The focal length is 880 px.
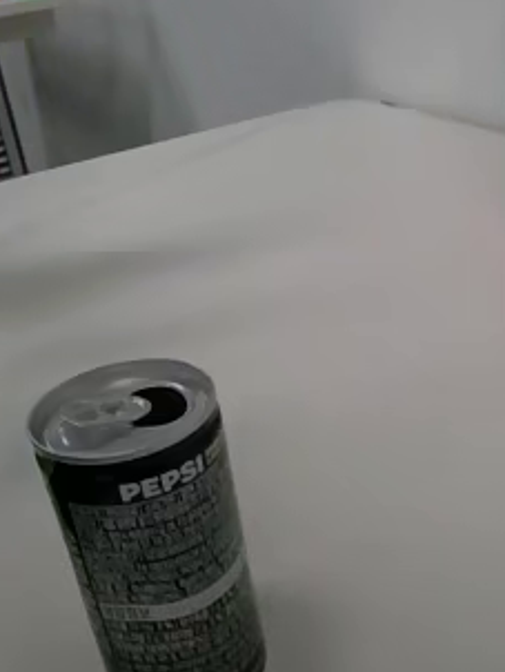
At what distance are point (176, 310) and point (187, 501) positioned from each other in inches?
13.21

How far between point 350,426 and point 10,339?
247 millimetres

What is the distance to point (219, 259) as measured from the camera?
2.060 feet

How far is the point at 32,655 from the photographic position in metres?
0.298

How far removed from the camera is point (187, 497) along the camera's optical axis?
225 millimetres

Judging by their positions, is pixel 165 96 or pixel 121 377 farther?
pixel 165 96

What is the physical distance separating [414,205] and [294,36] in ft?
1.747

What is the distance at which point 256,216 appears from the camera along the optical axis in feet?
2.296

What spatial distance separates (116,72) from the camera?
1819mm

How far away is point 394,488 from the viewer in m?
0.357

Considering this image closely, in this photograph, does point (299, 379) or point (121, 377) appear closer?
point (121, 377)

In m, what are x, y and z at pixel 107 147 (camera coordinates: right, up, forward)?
(-0.333, 0.432, 2.062)

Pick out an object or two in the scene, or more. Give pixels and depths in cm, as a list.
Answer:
- can [156, 546]: 22.6 cm

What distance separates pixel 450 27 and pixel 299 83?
0.328 meters

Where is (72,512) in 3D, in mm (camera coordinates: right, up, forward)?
(-47, -46, 226)

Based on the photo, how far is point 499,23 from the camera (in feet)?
2.591

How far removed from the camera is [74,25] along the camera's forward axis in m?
2.000

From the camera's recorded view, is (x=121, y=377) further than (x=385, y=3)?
No
